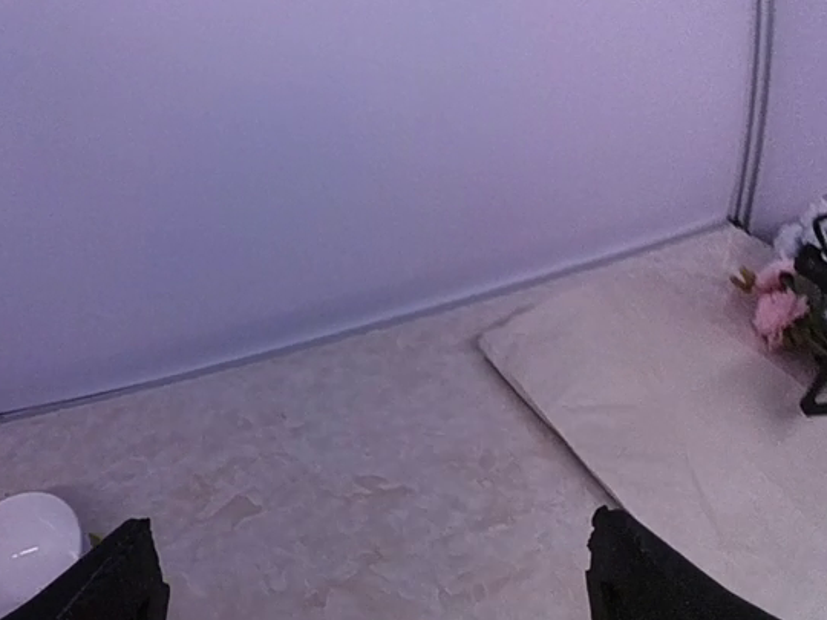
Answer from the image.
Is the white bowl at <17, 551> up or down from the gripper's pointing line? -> down
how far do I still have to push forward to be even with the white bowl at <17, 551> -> 141 mm
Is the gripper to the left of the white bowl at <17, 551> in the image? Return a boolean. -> false
